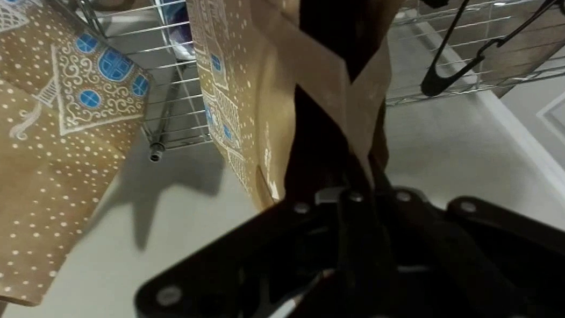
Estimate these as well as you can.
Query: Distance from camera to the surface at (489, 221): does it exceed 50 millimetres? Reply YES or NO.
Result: YES
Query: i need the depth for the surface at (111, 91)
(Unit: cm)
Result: ~45.6 centimetres
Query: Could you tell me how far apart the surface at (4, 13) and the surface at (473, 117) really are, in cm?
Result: ~97.2 centimetres
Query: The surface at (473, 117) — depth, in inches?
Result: ~39.1 inches
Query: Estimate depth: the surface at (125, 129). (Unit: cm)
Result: ~45.6 centimetres
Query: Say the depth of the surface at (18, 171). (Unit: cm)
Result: ~36.1 centimetres
